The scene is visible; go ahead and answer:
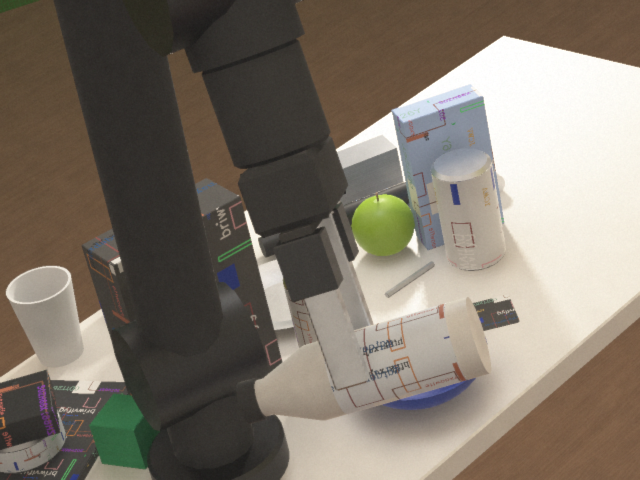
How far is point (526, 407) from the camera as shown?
176.7 centimetres

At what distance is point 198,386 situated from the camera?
1627mm

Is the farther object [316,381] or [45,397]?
[45,397]

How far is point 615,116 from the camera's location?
7.152 ft

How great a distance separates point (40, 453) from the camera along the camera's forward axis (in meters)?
1.779

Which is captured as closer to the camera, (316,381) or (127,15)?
(316,381)

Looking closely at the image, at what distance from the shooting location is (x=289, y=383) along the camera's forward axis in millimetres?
1215

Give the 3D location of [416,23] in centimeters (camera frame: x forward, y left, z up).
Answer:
(470.4, -25.5, 57.2)

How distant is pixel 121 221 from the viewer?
1532mm

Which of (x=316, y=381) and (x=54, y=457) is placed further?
(x=54, y=457)

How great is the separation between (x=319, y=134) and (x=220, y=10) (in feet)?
0.348

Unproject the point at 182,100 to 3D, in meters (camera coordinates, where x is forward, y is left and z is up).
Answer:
(4.589, 0.354, 0.359)

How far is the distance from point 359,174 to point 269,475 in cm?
52.9

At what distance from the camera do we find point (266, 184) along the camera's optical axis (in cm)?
116.1

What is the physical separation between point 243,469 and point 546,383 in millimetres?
323

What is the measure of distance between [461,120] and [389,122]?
34.4 centimetres

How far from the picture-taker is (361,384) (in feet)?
3.937
